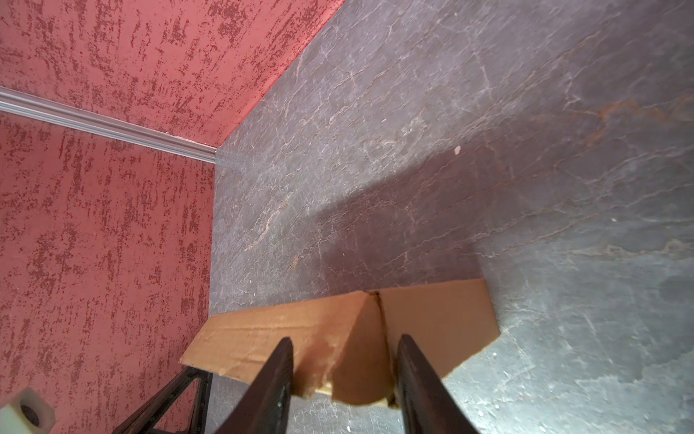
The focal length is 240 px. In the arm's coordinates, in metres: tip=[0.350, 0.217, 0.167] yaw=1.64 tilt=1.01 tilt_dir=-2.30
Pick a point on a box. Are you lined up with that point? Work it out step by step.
Box: at (262, 331)
Going straight down, the gripper lands at: (340, 349)
Offset right in the picture ≈ -0.066 m
Offset up in the picture ≈ -0.005 m (measured parallel to the ground, though from here the point appears above the landing spot)
Picture right, in the arm's axes = (cos(yaw), sin(yaw)) = (cos(1.64), sin(1.64)) = (-0.069, 0.998)
Picture up, in the arm's axes = (-sin(yaw), cos(yaw)) = (-0.998, -0.069)
Move = offset right × picture right + offset up × picture up = -0.066 × (-0.069, 0.998) + (-0.005) × (-0.998, -0.069) = (0.010, -0.066) m
Goal = tip + move = (0.350, 0.217) + (0.010, -0.066) = (0.360, 0.151) m
Length of the move = √(0.010² + (-0.066)²) = 0.067 m
Lined up (within 0.02 m)? 0.067 ≥ 0.02, so no
